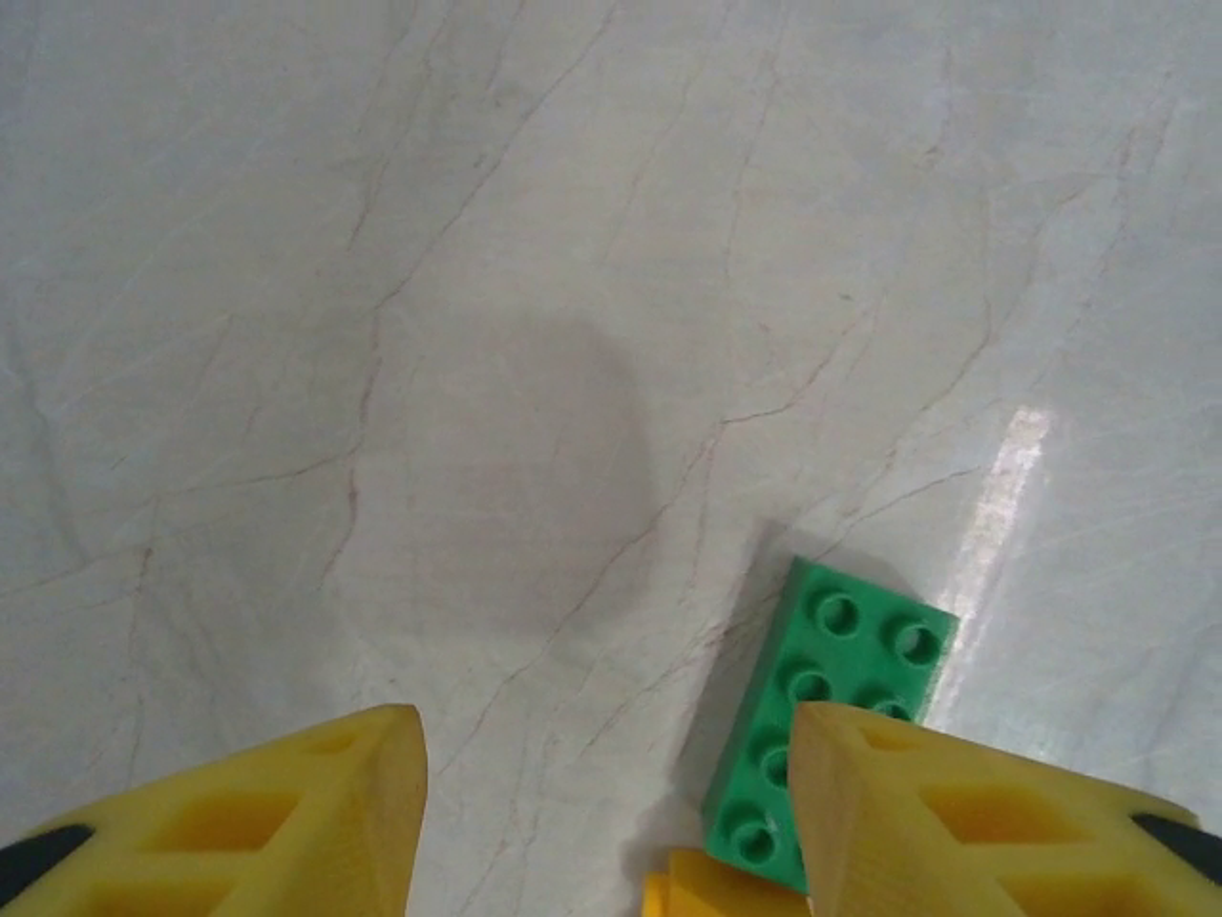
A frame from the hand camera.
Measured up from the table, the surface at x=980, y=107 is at 0.0 centimeters.
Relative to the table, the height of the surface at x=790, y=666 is 1.9 centimeters.
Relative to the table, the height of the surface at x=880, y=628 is 1.9 centimeters.
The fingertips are 8.0 centimeters off the table.
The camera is 17.4 centimeters above the table.
